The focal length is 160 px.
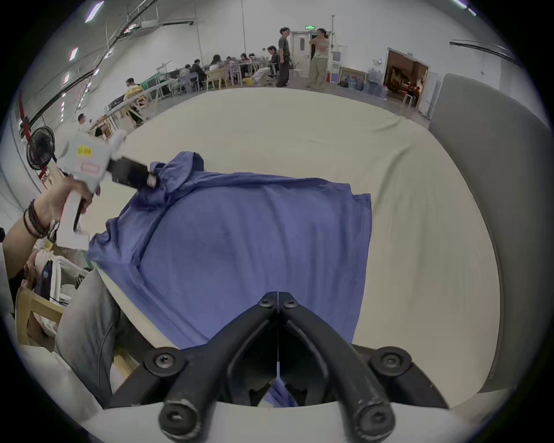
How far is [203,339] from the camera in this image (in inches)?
6.59

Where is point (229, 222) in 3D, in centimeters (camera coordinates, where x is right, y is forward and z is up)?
(-8.1, 27.3, -0.1)

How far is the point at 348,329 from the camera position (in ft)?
0.57

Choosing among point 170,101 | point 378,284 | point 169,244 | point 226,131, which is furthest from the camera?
point 170,101

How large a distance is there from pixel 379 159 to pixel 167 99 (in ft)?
27.25

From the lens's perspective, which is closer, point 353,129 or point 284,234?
point 284,234

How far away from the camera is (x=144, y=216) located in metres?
0.28

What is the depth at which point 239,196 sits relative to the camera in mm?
307

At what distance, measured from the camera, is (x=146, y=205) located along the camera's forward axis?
0.29 m

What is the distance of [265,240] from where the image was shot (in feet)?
0.83

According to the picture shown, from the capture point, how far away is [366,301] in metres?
0.19

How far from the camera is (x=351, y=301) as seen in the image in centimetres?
19.5

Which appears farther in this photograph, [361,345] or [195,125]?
[195,125]

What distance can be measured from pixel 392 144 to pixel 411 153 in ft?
0.28

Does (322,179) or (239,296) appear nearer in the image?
(239,296)

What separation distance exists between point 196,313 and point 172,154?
488 mm

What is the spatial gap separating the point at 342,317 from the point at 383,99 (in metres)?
6.34

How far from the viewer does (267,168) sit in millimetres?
362

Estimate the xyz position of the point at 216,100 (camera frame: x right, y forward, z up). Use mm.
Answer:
(-410, 865, 820)

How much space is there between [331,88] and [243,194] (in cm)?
564.6

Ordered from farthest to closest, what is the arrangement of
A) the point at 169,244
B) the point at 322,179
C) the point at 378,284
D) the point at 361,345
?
1. the point at 322,179
2. the point at 169,244
3. the point at 378,284
4. the point at 361,345

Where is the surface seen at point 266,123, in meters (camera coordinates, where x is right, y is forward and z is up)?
(-0.039, 0.526, 0.355)

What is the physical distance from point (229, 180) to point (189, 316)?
262 millimetres
